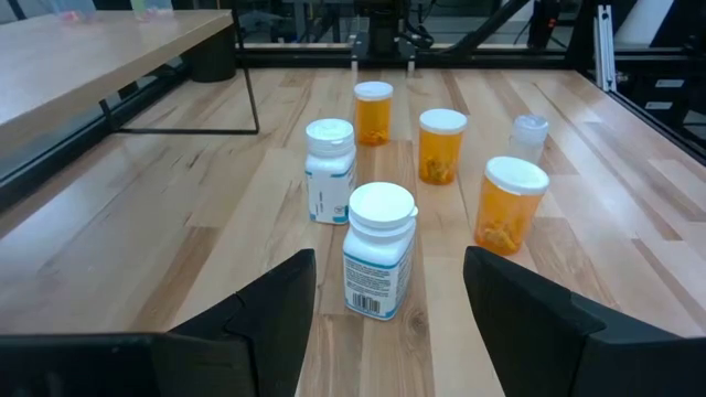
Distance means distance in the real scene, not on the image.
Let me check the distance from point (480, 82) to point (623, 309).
0.474 meters

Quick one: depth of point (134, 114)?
0.529 meters

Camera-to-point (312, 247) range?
0.301 meters

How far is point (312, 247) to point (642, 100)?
0.759 meters

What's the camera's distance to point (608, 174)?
0.383 meters

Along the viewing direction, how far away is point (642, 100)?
0.698 meters

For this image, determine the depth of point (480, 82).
0.625 meters

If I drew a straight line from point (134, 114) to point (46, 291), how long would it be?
0.343 meters

